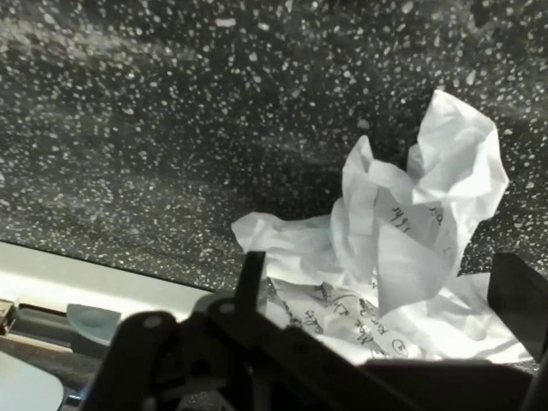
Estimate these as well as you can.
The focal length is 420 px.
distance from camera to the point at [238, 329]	106 mm
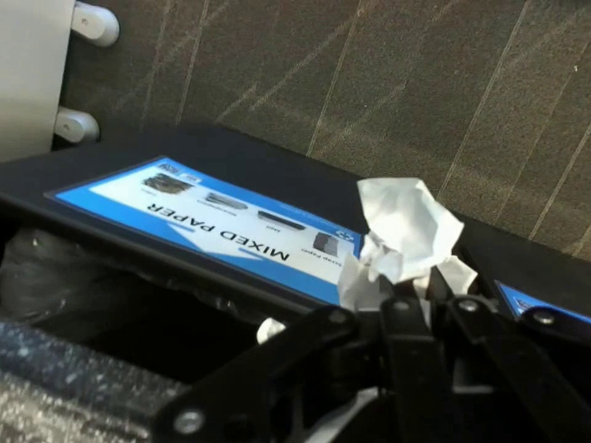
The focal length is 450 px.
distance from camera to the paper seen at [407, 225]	152 mm
